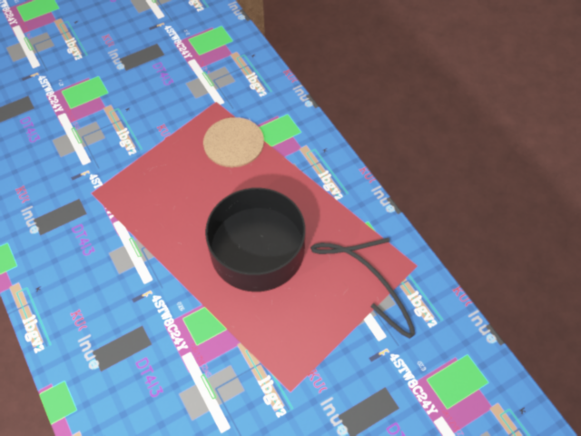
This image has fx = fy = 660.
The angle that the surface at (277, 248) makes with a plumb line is 90°.
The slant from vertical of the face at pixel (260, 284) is 1°.
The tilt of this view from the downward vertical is 31°.
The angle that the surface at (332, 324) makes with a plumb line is 90°.
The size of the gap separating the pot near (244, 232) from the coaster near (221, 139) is 71 millimeters.
